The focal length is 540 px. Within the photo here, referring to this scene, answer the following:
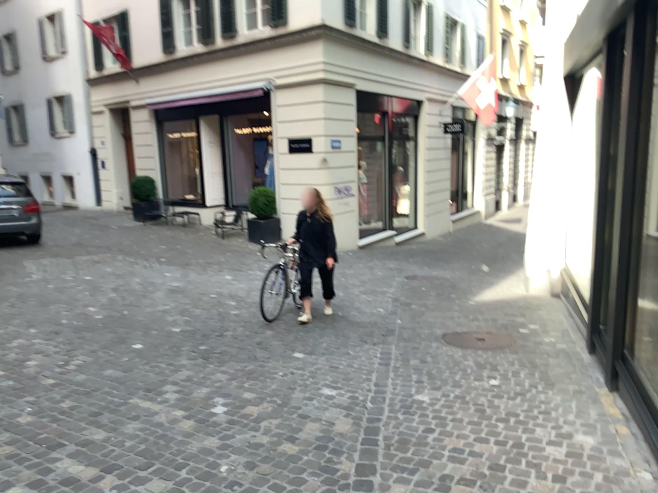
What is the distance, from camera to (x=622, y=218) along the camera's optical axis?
3.73 metres

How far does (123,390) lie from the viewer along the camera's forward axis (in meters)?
3.97

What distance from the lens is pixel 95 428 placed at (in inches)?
130

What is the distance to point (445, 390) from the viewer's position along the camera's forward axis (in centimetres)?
402

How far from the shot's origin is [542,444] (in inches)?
121

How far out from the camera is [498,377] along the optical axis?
4.22 meters

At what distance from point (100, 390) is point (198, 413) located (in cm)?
87

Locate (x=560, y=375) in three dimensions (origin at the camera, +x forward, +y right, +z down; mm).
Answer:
(4203, 1831, 991)

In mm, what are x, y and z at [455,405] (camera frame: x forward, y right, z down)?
(3721, 900, 1089)

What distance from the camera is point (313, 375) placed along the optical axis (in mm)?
4434

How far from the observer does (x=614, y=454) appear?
2943 mm

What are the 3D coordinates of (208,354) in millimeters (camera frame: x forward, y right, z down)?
(4891, -1036, 969)

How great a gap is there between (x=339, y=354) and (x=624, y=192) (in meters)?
2.67

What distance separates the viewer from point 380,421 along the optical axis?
3525 millimetres

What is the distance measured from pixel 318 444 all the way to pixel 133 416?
1249mm
